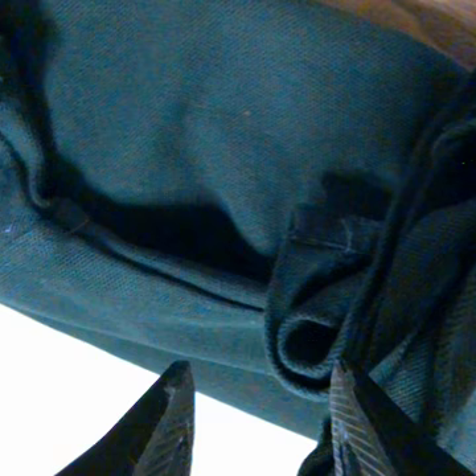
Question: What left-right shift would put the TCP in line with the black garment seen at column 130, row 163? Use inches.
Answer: Best guess: 1.7 in left.

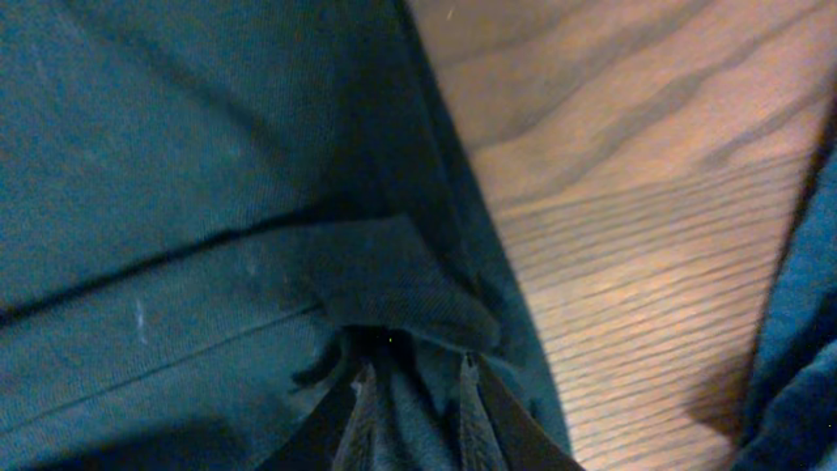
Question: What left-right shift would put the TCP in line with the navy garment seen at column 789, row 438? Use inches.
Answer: Best guess: 4.6 in right.

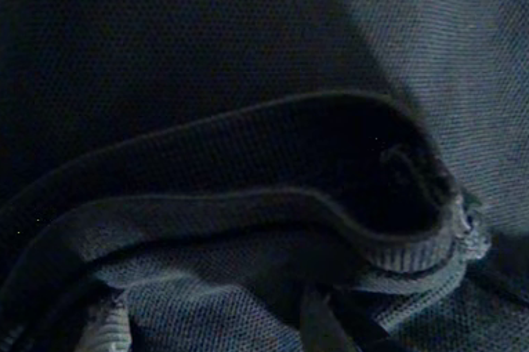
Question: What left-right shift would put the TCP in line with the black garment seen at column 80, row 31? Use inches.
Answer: Best guess: 0.8 in left.

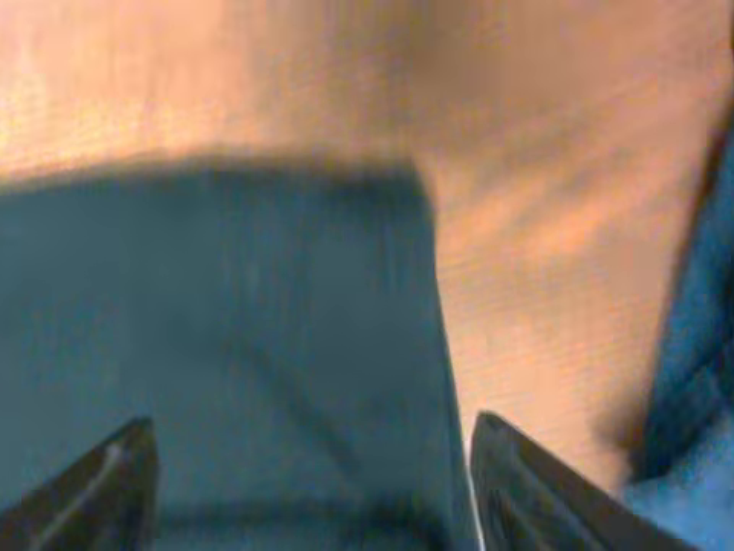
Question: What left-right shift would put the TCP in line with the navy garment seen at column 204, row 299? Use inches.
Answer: Best guess: 1.9 in left.

